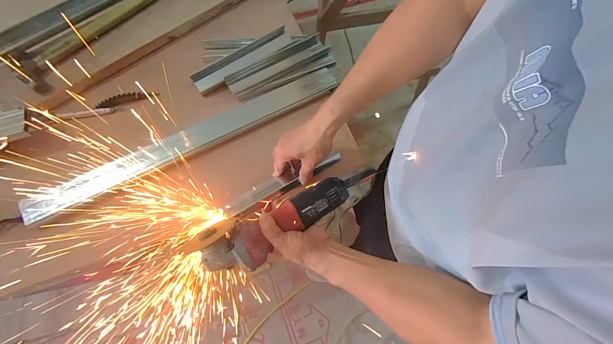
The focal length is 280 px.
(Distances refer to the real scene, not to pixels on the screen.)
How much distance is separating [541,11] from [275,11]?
610mm

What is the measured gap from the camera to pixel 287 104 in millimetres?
579

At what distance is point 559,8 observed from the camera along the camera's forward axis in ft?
0.619

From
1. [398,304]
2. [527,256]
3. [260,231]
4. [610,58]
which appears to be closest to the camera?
[610,58]

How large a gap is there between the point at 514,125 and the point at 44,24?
2.618 ft

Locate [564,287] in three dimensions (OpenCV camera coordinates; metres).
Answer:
(0.170, 0.077, 0.185)

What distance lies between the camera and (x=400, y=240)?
45.8cm

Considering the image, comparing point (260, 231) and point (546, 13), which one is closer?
point (546, 13)

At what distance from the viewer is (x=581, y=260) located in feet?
0.516

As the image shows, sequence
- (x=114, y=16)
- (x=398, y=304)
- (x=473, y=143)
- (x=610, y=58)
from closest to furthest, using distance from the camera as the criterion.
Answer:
(x=610, y=58) < (x=473, y=143) < (x=398, y=304) < (x=114, y=16)

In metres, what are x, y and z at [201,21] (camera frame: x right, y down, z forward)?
(-0.240, -0.345, 0.639)

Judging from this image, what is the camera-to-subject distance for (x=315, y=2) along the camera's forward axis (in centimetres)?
168.6

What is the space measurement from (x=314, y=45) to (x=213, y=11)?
24.6cm

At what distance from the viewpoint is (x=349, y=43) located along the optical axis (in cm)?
149.2

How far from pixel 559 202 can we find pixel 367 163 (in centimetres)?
126.3

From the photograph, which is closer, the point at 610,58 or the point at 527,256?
the point at 610,58

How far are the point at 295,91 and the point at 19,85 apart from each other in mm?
503

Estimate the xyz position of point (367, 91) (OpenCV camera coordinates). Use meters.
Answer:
(0.085, -0.112, 0.389)

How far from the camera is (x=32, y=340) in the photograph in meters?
1.025

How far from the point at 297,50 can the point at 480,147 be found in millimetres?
478

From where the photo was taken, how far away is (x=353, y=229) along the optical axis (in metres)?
1.218

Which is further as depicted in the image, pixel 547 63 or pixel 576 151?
pixel 547 63

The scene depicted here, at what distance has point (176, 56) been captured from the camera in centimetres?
61.0
